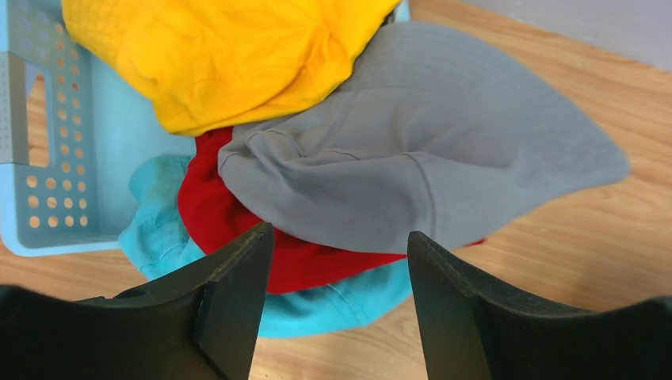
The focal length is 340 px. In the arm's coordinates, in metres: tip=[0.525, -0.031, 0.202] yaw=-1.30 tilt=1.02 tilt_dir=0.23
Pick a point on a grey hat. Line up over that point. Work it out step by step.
Grey hat: pixel (444, 142)
Spot straight below the gripper: (336, 237)
Gap right in the image ≈ 0.064 m
Gap up in the image ≈ 0.057 m
Image right, in the arm's axes = (cos(yaw), sin(yaw)) = (cos(-1.30), sin(-1.30)) = (0.267, -0.964)
Image up, in the arm's axes = (-sin(yaw), cos(yaw)) = (0.964, 0.267)
Move = gap right × image right + gap up × image up = 0.064 × (0.267, -0.964) + 0.057 × (0.964, 0.267) = (0.072, -0.046) m
New position = tip + move = (0.525, -0.031) + (0.072, -0.046) = (0.597, -0.077) m
Distance to move = √(0.072² + (-0.046)²) = 0.085 m
Lined up before moving (within 0.02 m)? 0.085 ≥ 0.02, so no
